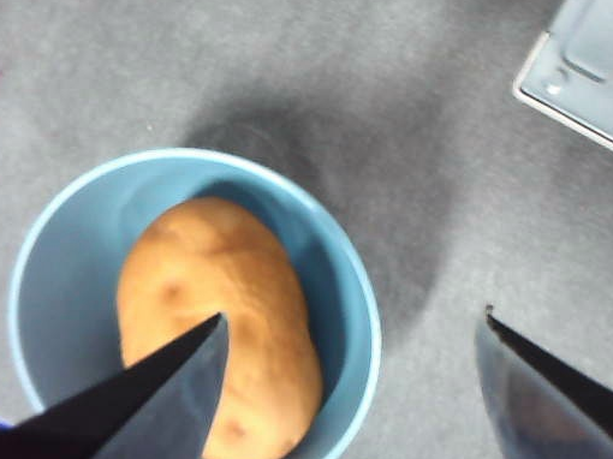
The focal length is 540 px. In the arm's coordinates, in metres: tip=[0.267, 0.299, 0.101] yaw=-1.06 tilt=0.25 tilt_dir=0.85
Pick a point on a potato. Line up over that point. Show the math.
Potato: at (250, 350)
Going straight down, the gripper lands at: (365, 293)
Error right in the picture ≈ -0.034 m
Error up in the picture ≈ -0.016 m
Picture right, in the arm's axes = (cos(yaw), sin(yaw)) = (cos(-1.06), sin(-1.06)) = (0.489, -0.872)
Picture up, in the arm's axes = (-sin(yaw), cos(yaw)) = (0.872, 0.489)
Move = error right × picture right + error up × picture up = -0.034 × (0.489, -0.872) + (-0.016) × (0.872, 0.489) = (-0.031, 0.022) m
Target = tip + move = (0.267, 0.299) + (-0.031, 0.022) = (0.236, 0.321) m
Length of the move = √((-0.031)² + 0.022²) = 0.038 m
Lined up before moving (within 0.02 m)? 0.038 ≥ 0.02, so no
